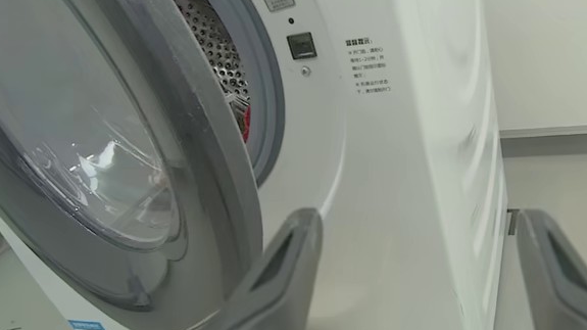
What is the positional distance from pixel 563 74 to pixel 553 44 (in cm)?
5.8

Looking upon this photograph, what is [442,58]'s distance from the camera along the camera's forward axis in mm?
460

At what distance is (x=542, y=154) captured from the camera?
3.243 feet

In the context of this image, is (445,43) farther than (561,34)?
No

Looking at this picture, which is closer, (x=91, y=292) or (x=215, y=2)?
(x=215, y=2)

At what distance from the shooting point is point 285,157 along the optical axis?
1.637 ft

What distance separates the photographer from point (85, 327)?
2.504ft

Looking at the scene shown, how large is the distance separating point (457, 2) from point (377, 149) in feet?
0.775

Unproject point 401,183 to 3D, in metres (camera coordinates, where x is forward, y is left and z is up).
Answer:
(0.436, -0.095, -0.015)

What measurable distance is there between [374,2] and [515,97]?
656 millimetres

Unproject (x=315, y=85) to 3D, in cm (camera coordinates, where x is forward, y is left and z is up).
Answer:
(44.8, -2.1, 6.9)

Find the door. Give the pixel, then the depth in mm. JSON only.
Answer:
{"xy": [53, 118], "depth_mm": 601}

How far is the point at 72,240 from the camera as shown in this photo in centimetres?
61.3

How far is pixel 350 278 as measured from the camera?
51.6cm

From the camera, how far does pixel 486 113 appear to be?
0.714 m

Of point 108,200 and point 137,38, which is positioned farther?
point 108,200

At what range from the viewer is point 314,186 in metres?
0.493

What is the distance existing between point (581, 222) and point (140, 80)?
2.436ft
